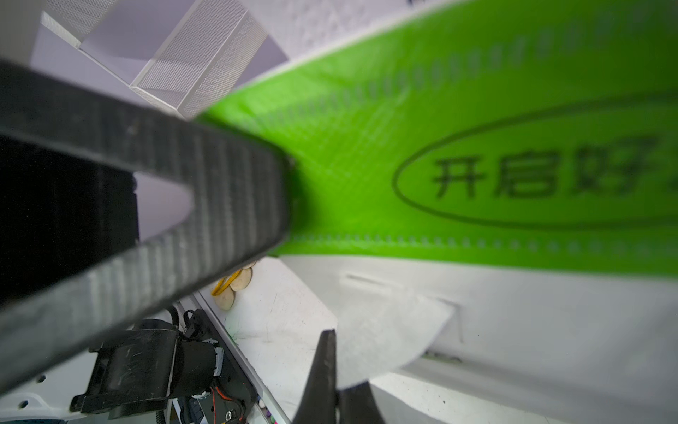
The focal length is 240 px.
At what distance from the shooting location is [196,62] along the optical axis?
475 millimetres

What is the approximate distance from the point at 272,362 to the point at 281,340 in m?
0.028

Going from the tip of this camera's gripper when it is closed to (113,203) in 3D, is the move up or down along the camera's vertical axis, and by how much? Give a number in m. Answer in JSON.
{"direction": "up", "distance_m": 0.052}

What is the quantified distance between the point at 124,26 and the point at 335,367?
593mm

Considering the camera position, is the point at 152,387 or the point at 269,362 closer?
the point at 152,387

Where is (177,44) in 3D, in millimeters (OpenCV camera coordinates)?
(-299, -287, 449)

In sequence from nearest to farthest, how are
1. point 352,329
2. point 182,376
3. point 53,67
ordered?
1. point 352,329
2. point 182,376
3. point 53,67

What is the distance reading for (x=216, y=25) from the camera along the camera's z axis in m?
0.483

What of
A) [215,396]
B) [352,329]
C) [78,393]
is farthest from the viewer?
[215,396]

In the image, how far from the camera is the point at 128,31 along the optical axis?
1.344 feet

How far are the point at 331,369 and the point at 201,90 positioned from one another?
438mm

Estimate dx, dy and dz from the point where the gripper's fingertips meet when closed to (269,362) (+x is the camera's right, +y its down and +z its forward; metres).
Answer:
(-0.089, 0.146, 0.227)

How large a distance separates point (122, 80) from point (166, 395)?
18.33 inches

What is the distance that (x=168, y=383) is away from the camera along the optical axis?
277 millimetres

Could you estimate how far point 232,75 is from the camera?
1.378 ft

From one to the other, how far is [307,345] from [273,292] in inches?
3.84

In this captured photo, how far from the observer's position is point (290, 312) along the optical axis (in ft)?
1.109

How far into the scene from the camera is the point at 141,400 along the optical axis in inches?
9.88

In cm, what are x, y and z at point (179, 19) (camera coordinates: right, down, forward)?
(-29.3, -32.9, 44.5)

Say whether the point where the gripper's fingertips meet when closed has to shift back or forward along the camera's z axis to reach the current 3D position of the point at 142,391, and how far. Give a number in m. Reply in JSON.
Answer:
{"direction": "forward", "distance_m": 0.159}

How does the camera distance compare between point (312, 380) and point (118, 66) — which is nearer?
point (312, 380)

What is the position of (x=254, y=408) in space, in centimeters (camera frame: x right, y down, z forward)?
(-10.5, 24.5, 30.9)

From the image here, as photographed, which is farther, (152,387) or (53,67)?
(53,67)

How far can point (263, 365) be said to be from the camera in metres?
0.325

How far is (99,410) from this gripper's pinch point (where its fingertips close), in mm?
303

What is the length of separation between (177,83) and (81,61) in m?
0.131

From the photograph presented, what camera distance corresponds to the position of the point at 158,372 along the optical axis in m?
0.267
